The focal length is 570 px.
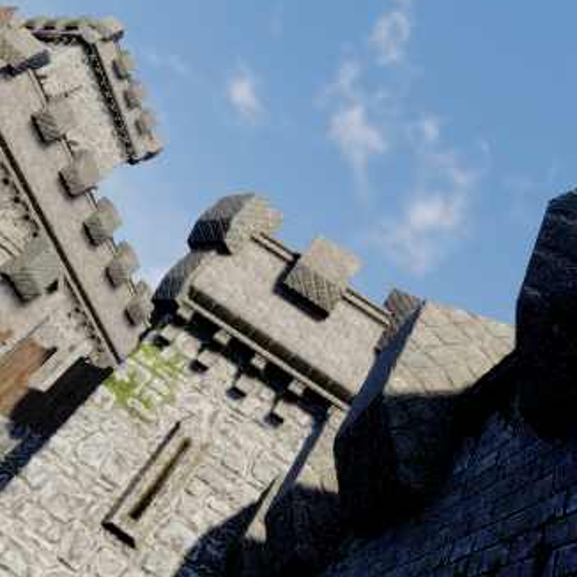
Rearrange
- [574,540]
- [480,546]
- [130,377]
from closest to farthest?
[574,540]
[480,546]
[130,377]

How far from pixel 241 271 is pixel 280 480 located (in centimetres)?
516

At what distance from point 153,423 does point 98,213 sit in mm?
20382

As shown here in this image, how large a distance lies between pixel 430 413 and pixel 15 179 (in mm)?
25705

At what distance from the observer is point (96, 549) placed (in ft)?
35.5

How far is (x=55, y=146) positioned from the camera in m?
27.2

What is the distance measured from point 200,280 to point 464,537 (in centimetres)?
1046

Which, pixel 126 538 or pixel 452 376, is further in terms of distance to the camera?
pixel 126 538

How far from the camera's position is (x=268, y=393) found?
13087mm

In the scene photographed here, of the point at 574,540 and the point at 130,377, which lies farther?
the point at 130,377

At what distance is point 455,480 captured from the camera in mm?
4446

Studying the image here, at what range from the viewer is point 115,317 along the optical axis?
33375 millimetres

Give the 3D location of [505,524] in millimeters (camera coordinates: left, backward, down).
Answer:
(-1247, -3334, 1319)

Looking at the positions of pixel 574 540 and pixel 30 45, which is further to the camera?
pixel 30 45

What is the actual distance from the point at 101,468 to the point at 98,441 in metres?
0.50

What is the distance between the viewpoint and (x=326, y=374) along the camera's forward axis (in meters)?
13.1

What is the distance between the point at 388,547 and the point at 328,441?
2.90 meters

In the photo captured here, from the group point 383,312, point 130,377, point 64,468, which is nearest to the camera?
point 64,468

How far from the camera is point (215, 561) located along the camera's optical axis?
36.6 feet

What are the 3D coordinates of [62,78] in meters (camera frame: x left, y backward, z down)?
(16.04, -40.53, -15.21)

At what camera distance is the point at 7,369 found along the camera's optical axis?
1628cm

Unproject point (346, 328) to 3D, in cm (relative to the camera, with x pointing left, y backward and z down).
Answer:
(-145, -1393, 89)

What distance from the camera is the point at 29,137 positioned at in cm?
2602
